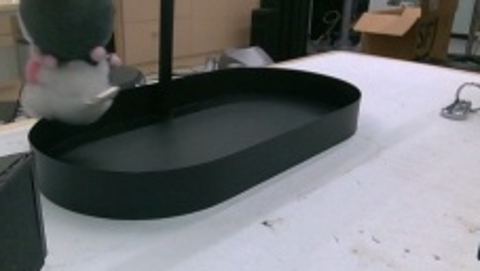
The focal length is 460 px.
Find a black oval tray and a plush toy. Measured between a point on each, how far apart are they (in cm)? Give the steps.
Black oval tray: pixel (195, 136), depth ≈ 38.1 cm
Plush toy: pixel (70, 92), depth ≈ 30.3 cm
Gap in the image plane ≈ 8.4 cm
Depth gap = 38.1 − 30.3 = 7.8 cm
Straight-line distance = √(gap in the image plane² + depth gap²) = √(8.4² + 7.8²) = 11.5 cm
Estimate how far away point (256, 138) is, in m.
0.377
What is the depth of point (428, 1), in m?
2.165
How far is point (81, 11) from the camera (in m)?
0.287
